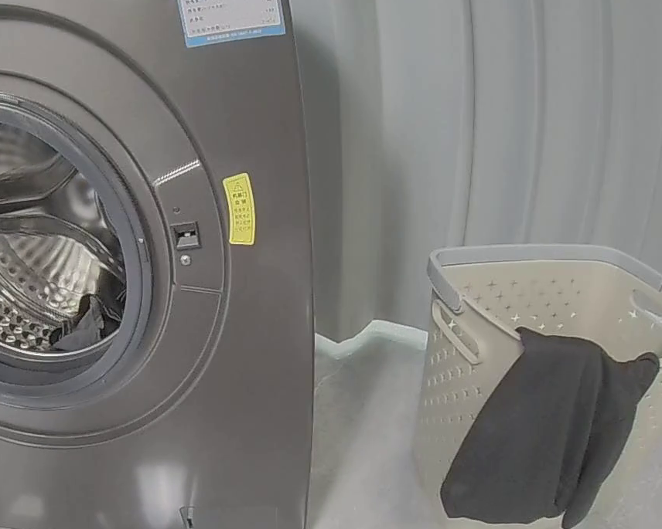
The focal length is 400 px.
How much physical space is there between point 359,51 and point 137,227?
683mm

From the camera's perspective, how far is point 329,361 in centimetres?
96.0

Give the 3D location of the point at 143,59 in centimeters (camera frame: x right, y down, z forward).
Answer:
(-11.7, -15.3, 26.3)

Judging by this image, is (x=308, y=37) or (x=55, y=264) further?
(x=308, y=37)

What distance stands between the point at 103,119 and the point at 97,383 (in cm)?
25.6

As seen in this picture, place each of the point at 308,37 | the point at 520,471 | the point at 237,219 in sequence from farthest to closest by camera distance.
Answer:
1. the point at 308,37
2. the point at 520,471
3. the point at 237,219

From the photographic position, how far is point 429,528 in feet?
1.82

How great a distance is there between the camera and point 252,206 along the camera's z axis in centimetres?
31.5

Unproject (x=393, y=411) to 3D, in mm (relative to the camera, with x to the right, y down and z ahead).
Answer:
(136, 284, 806)

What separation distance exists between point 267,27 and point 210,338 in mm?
254

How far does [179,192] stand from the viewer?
1.007 feet

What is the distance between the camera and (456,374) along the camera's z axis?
518 millimetres

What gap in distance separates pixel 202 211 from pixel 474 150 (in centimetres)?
80.9

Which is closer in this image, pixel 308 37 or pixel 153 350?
pixel 153 350

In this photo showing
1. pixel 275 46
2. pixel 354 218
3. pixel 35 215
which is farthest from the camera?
pixel 354 218

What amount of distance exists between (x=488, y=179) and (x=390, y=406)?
0.56m

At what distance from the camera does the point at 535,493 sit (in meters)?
0.42

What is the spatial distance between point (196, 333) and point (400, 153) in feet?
2.38

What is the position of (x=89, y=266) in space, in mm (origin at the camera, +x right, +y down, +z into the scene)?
(-388, -16, 592)

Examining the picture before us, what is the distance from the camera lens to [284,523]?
47.2 centimetres

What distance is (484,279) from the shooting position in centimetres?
64.5

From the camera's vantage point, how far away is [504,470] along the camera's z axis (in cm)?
41.3

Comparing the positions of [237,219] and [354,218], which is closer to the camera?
[237,219]
